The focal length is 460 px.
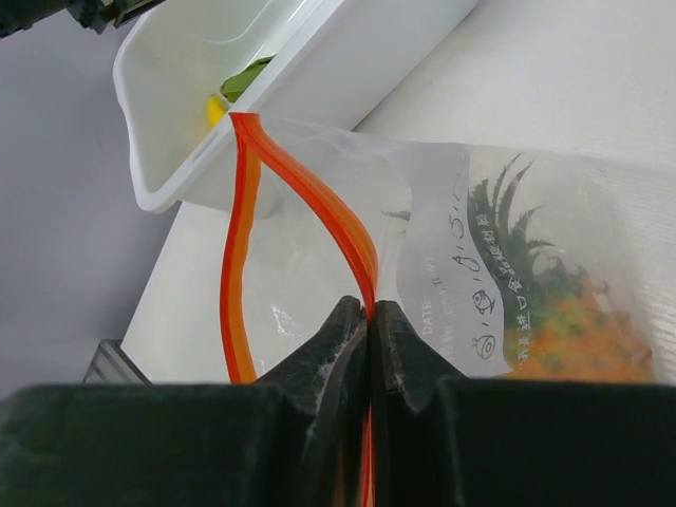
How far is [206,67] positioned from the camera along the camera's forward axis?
0.67 meters

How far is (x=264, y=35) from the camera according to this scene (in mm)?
667

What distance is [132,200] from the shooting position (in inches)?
27.65

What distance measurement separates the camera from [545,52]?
0.39 meters

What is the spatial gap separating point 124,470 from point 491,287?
0.33 metres

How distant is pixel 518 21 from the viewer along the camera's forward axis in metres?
0.42

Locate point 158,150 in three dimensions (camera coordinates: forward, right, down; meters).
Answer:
(0.545, -0.206, -0.120)

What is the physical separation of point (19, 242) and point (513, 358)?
64.5cm

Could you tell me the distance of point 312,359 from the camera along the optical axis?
0.09m

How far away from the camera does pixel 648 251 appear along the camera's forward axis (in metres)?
0.30

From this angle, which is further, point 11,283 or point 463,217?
point 11,283

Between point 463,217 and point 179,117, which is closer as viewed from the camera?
point 463,217

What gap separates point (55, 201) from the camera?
25.42 inches

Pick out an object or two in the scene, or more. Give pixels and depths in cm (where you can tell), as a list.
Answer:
- zip-top bag (429,201)
- pineapple (556,317): 31.6 cm

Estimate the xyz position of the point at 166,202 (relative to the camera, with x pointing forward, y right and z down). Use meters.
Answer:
(0.455, -0.165, -0.050)

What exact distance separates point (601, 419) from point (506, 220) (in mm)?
353

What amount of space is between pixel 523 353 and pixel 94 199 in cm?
61.5

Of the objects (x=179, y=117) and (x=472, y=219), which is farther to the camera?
(x=179, y=117)
